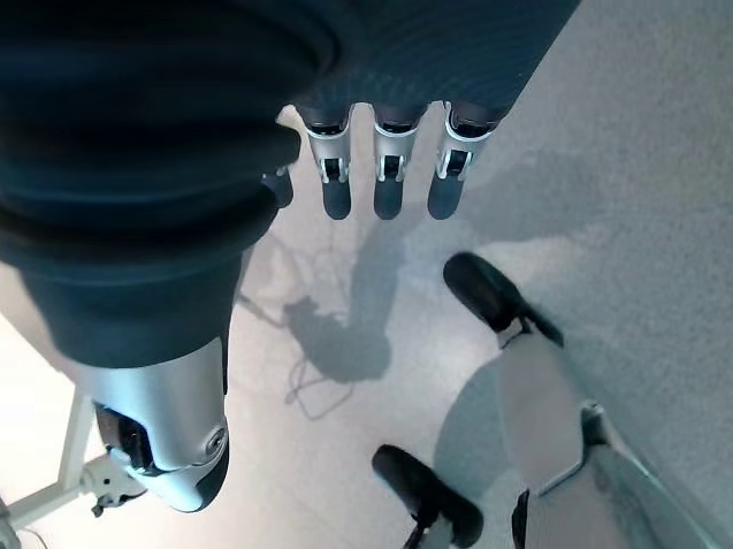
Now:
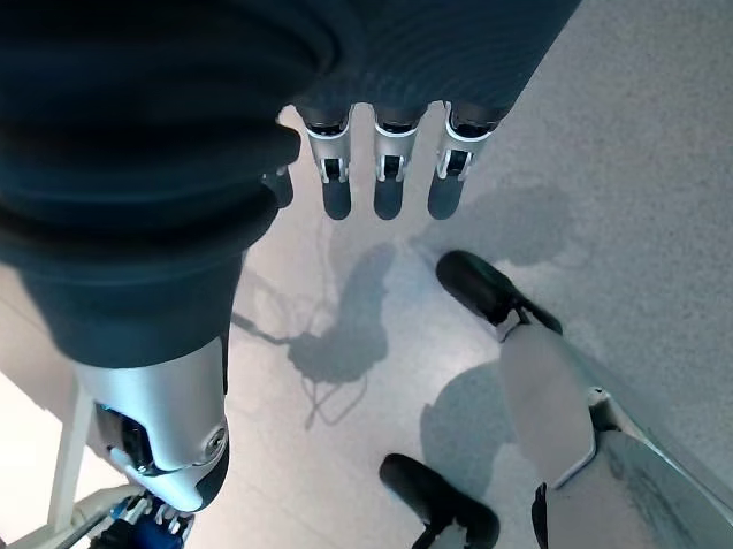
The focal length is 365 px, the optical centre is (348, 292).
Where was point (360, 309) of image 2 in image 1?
[365, 303]
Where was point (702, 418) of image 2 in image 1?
[695, 441]
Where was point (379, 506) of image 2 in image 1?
[370, 492]
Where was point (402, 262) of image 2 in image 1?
[410, 260]
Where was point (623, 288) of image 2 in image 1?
[631, 305]
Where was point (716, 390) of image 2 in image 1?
[713, 415]
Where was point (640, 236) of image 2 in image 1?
[655, 254]
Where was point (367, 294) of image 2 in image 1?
[373, 288]
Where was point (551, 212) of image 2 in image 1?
[566, 222]
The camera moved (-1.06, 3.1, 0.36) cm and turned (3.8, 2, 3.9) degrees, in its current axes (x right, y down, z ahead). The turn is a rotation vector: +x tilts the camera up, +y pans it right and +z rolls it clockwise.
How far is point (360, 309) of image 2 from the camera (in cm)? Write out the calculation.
Same point in image 1: (365, 303)
Lens distortion: small
Without the rotation = (365, 303) rotated by (-3.8, -2, -3.9) degrees = (354, 327)
Parallax in y = 327 − 309 = 18 px
Pixels from centre = 327 − 292 = 35 px
Depth = (focal length × move down − pixels from centre × move ahead) ÷ parallax = (365 × 3.1 − 35 × 0.36) ÷ 18 = (1131.5 − 12.6) ÷ 18 = 1118.9 ÷ 18 = 62.2 cm
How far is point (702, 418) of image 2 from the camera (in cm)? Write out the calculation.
Same point in image 1: (695, 441)
Lens distortion: small
Without the rotation = (695, 441) rotated by (-3.8, -2, -3.9) degrees = (690, 441)
Parallax in y = 441 − 418 = 23 px
Pixels from centre = 441 − 292 = 149 px
Depth = (focal length × move down − pixels from centre × move ahead) ÷ parallax = (365 × 3.1 − 149 × 0.36) ÷ 23 = (1131.5 − 53.64) ÷ 23 = 1077.86 ÷ 23 = 46.9 cm
